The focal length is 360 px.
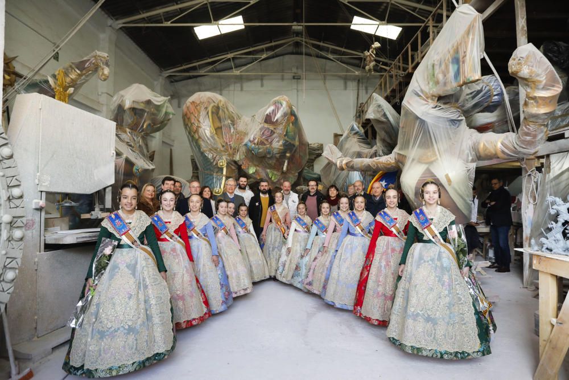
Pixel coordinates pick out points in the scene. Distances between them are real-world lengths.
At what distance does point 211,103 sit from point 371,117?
12.9ft

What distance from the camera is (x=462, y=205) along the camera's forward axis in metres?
3.74

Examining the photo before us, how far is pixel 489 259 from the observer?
22.0ft

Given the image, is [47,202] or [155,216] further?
[47,202]

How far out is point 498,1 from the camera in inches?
192

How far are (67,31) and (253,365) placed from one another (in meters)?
9.06

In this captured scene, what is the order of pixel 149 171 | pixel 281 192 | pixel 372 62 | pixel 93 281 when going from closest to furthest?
pixel 93 281 < pixel 281 192 < pixel 149 171 < pixel 372 62

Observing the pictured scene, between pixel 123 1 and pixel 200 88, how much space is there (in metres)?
5.49

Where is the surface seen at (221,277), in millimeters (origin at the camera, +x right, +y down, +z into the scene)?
(-727, 998, 4117)

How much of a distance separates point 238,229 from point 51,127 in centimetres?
264

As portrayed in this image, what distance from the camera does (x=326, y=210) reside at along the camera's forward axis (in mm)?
4859

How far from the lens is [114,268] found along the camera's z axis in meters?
2.60

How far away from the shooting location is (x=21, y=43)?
704cm

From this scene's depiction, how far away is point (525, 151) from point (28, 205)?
4404mm

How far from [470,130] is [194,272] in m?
3.32

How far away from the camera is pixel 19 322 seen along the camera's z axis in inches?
116

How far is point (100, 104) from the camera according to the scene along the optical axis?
9.46m

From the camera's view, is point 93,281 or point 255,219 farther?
point 255,219

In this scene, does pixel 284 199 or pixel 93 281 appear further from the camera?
pixel 284 199

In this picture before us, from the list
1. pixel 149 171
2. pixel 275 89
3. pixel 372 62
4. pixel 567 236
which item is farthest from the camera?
pixel 275 89

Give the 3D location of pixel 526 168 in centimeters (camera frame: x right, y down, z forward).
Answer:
(331, -30, 491)

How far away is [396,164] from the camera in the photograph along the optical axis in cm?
521

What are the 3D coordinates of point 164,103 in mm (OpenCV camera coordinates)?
(-2656, -1896, 7926)
